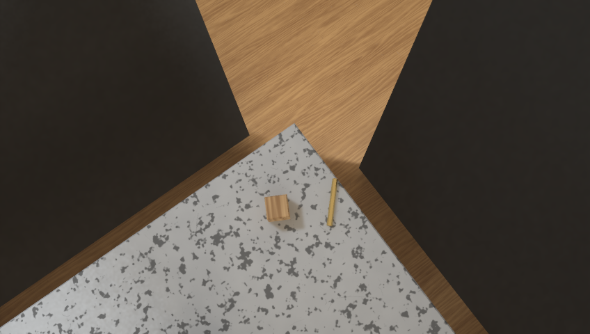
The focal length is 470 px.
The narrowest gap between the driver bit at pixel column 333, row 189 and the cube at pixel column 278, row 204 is 4.9 cm.
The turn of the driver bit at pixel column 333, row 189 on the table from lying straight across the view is 82 degrees.
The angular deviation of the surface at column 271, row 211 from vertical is 90 degrees.
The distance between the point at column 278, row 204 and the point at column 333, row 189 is 7.9 cm.
